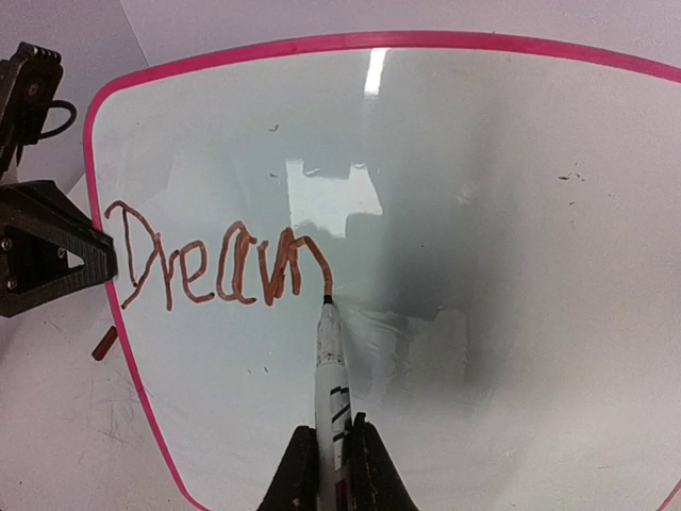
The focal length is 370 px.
From where the camera stands, is the point at x=159, y=218 or the point at x=502, y=116 closer?
=> point at x=502, y=116
please estimate depth for the white marker at x=328, y=362
Report lengths in cm.
=> 10.7
Which is nearest the camera out of the point at x=173, y=221 and the point at x=180, y=60?
=> point at x=180, y=60
camera to the point at x=333, y=218 distance pls
Report lengths in cm.
=> 13.4
Tell me the distance from the camera to the point at x=228, y=114. Report lengths in cm.
=> 12.7
